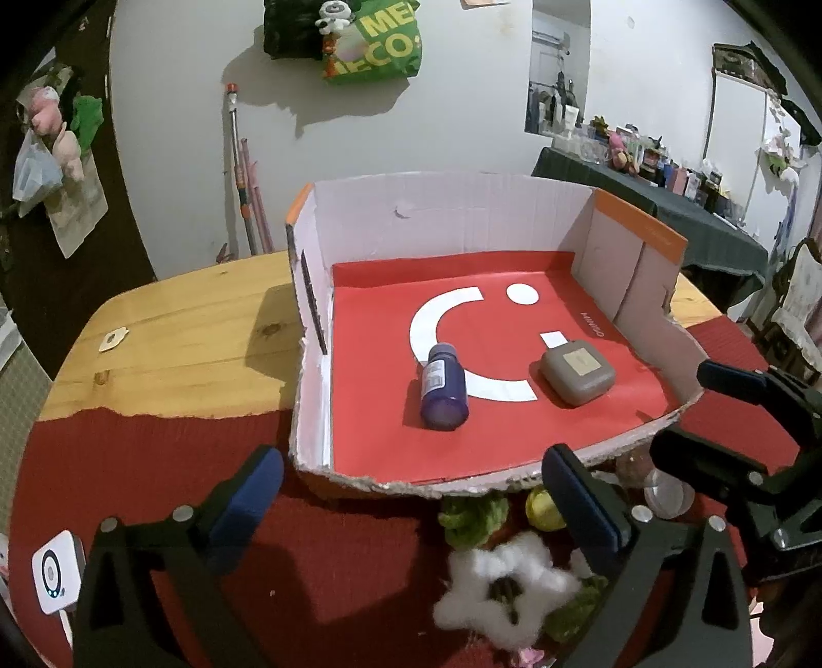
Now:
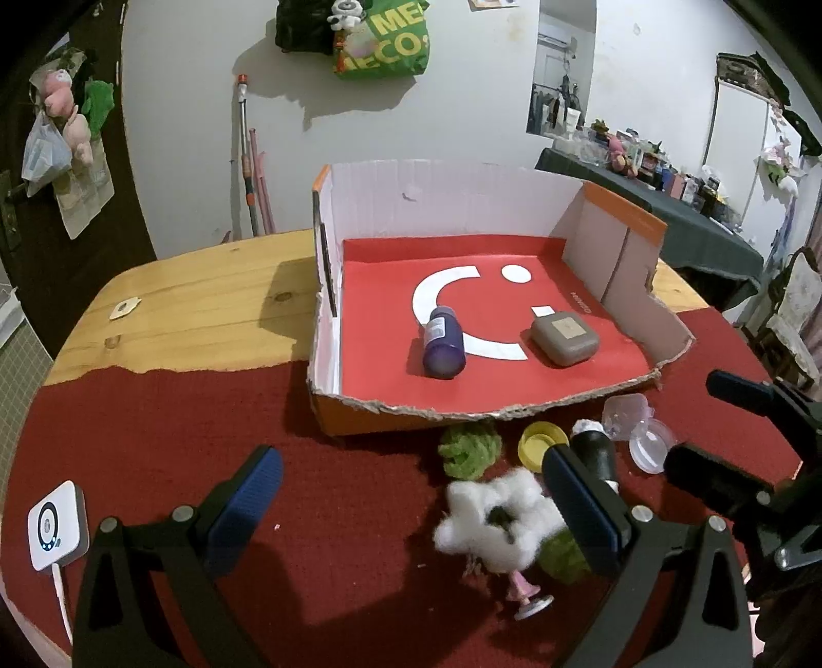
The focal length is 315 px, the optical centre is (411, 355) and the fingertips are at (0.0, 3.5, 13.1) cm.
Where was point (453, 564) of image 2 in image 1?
[455, 636]
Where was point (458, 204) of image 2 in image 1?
[456, 219]
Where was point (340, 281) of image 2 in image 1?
[331, 311]
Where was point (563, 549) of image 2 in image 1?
[569, 618]
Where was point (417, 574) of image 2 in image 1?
[418, 642]
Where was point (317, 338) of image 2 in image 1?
[299, 399]
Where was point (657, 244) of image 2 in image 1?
[676, 261]
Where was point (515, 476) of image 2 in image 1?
[521, 543]
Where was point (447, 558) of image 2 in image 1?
[448, 632]
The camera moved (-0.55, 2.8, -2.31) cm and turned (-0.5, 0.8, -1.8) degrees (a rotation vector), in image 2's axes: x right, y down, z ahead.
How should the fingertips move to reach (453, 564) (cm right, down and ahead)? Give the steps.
Match in image 1: (455, 636)
Lens distortion: too large to triangulate
Depth by eye ≈ 13.0 cm
Right of the camera ≈ 2.1 cm
Down from the camera ≈ 10.4 cm
Offset = (right, down, depth) − fingertips = (2.1, 10.4, 13.0) − (0.0, 3.5, 13.1) = (2.1, 6.9, -0.1) cm
Between the fingers? no
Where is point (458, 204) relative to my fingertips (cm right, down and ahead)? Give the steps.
Match in image 1: (456, 219)
Lens distortion: too large to triangulate
Depth by eye ≈ 29.0 cm
Right of the camera ≈ 4.8 cm
Down from the camera ≈ -15.3 cm
Offset = (right, down, depth) − fingertips = (4.8, -15.3, 29.0) − (0.0, 3.5, 13.1) = (4.8, -18.8, 15.9) cm
Between the fingers? no
